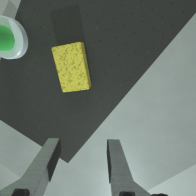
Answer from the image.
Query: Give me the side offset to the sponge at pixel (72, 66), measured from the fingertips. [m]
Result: About 0.043 meters left.
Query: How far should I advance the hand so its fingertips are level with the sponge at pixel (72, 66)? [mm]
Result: It's 198 millimeters.
